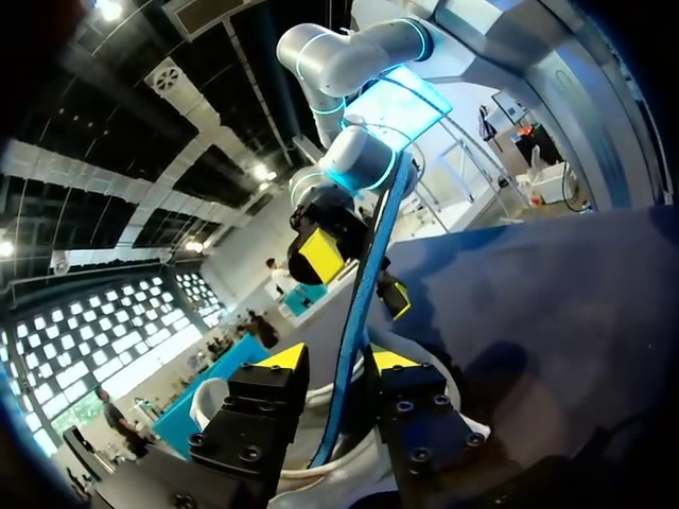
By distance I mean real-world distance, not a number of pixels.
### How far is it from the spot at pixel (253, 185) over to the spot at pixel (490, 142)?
6.63 m

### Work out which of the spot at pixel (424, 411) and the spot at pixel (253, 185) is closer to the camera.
The spot at pixel (424, 411)

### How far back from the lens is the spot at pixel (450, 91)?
2.03 m

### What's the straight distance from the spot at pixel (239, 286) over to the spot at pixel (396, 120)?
6.75 m

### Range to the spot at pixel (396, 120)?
1.65 m

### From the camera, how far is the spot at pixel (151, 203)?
3.92 m

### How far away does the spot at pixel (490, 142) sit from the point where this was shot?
2.03 m

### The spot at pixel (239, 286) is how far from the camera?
6.85 m

